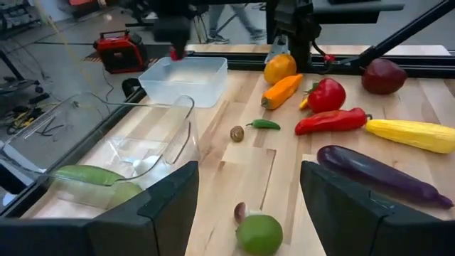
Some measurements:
Which way in the image would the green lime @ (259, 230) need to slide to cover the small red pepper @ (337, 120), right or left?
Right.
Sweeping a sheet leftward across the whole view, which ends up covered first: the small red pepper @ (337, 120) or the green lime?
The small red pepper.
If someone viewed this photo upside down, would the green lime look lower than the fruit @ (281, 66) to them?
No.
If someone wrongly assumed the green lime and the small red pepper @ (337, 120) were equally far from the camera, would they underestimate or overestimate how big the small red pepper @ (337, 120) is compared with the green lime?
Underestimate.
